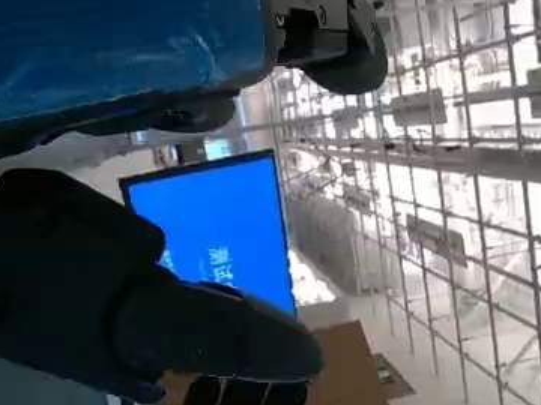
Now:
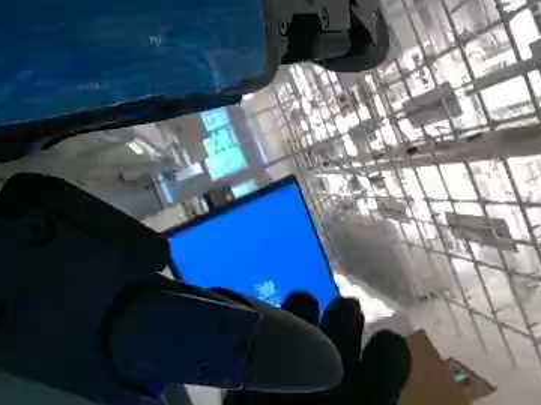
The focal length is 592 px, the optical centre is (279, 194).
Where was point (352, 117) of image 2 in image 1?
[339, 101]
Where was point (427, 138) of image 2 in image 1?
[407, 139]
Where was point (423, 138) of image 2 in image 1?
[402, 137]
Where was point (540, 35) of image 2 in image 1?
[539, 64]
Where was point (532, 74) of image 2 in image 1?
[523, 100]
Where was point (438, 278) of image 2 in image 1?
[384, 275]
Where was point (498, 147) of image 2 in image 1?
[472, 163]
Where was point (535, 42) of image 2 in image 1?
[533, 70]
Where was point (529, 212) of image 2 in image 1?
[487, 232]
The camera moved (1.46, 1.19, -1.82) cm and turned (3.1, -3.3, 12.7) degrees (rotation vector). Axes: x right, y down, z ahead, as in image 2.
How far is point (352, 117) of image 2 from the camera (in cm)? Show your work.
Same point in image 1: (339, 101)
Lens distortion: small
Corrected for the turn = (339, 101) rotated by (-3.1, 3.3, -12.7) degrees = (354, 118)
Parallax in x = 354 - 352 = 2 px, too small to triangulate
Estimated depth ~ 552.9 cm
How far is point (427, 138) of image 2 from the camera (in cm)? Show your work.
Same point in image 1: (407, 139)
Lens distortion: small
Corrected for the turn = (407, 139) rotated by (-3.1, 3.3, -12.7) degrees = (430, 140)
Parallax in x = 430 - 427 = 3 px, too small to triangulate
Estimated depth ~ 489.5 cm
